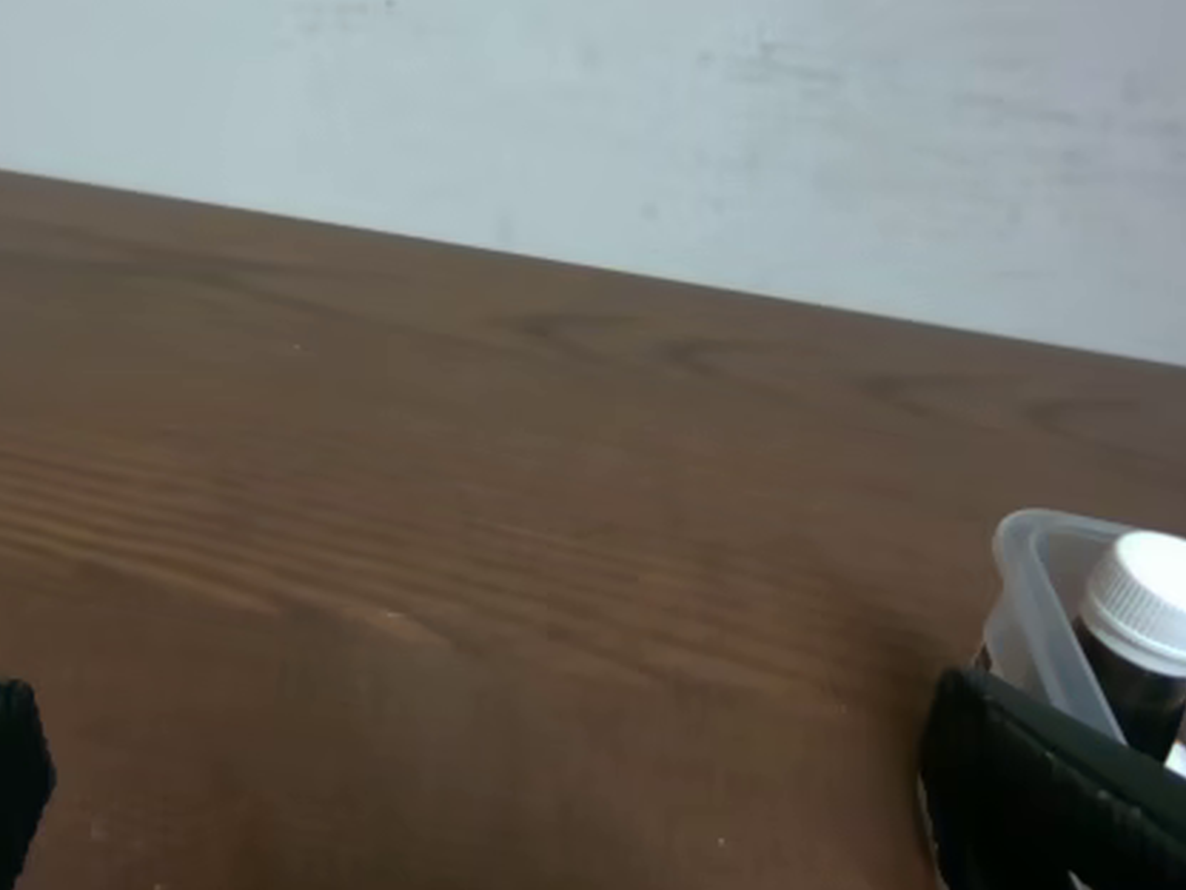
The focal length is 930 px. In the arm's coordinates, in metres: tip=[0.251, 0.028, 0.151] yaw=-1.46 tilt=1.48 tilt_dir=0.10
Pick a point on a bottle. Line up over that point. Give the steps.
Bottle: at (1164, 626)
Spot straight below the gripper: below the picture
Offset right in the picture ≈ 0.166 m
Offset up in the picture ≈ 0.085 m
Picture right, in the arm's axes = (cos(yaw), sin(yaw)) = (cos(-1.46), sin(-1.46)) = (0.111, -0.994)
Picture up, in the arm's axes = (-sin(yaw), cos(yaw)) = (0.994, 0.111)
Move = offset right × picture right + offset up × picture up = 0.166 × (0.111, -0.994) + 0.085 × (0.994, 0.111) = (0.103, -0.156) m
Target = tip + move = (0.251, 0.028) + (0.103, -0.156) = (0.354, -0.128) m
Length of the move = √(0.103² + (-0.156)²) = 0.187 m
Lined up to begin with (within 0.02 m)? 0.187 ≥ 0.02, so no
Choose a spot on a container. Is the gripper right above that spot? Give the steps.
Container: at (1027, 589)
Spot straight below the gripper: below the picture
Offset right in the picture ≈ 0.151 m
Offset up in the picture ≈ 0.107 m
Picture right, in the arm's axes = (cos(yaw), sin(yaw)) = (cos(-1.46), sin(-1.46)) = (0.111, -0.994)
Picture up, in the arm's axes = (-sin(yaw), cos(yaw)) = (0.994, 0.111)
Move = offset right × picture right + offset up × picture up = 0.151 × (0.111, -0.994) + 0.107 × (0.994, 0.111) = (0.123, -0.138) m
Target = tip + move = (0.251, 0.028) + (0.123, -0.138) = (0.374, -0.110) m
Length of the move = √(0.123² + (-0.138)²) = 0.185 m
Lined up (within 0.02 m)? 0.185 ≥ 0.02, so no
